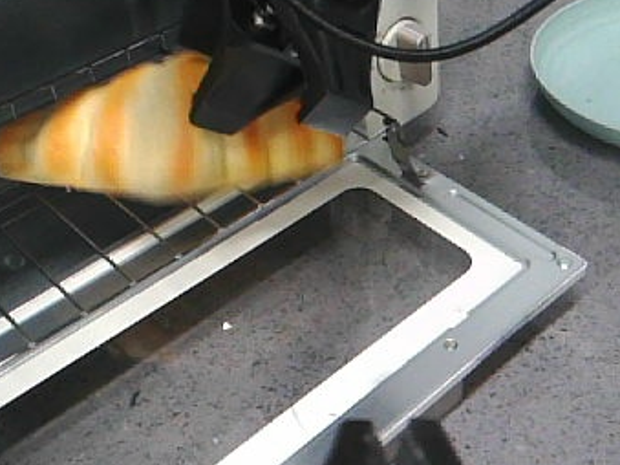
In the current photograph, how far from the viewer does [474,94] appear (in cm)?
58.0

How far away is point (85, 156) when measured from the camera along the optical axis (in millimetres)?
394

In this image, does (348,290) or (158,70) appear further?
(348,290)

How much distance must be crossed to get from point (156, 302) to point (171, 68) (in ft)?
0.348

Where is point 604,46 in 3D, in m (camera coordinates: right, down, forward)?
(0.199, -0.126, 0.597)

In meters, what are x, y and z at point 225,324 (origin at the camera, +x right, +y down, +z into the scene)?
(-0.041, 0.045, 0.449)

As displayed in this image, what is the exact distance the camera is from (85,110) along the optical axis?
403 millimetres

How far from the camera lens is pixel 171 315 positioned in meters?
0.459

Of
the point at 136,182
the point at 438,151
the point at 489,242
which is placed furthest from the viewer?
the point at 438,151

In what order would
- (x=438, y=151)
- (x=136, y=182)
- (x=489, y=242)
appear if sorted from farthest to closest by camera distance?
1. (x=438, y=151)
2. (x=489, y=242)
3. (x=136, y=182)

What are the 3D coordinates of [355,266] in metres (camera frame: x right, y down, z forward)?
(0.024, 0.018, 0.469)

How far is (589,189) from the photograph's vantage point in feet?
1.634

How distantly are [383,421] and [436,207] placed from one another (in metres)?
0.134

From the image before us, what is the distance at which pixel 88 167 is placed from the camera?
1.290 feet

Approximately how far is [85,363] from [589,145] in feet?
1.011

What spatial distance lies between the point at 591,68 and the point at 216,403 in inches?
13.27

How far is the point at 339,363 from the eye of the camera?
0.423m

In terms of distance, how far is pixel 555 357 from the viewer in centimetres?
41.1

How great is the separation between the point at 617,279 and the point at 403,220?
11.2 cm

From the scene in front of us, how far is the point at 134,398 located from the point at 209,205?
3.95 inches

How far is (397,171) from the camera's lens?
476 millimetres

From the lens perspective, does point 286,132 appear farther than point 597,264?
No

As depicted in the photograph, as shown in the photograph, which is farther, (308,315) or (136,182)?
(308,315)
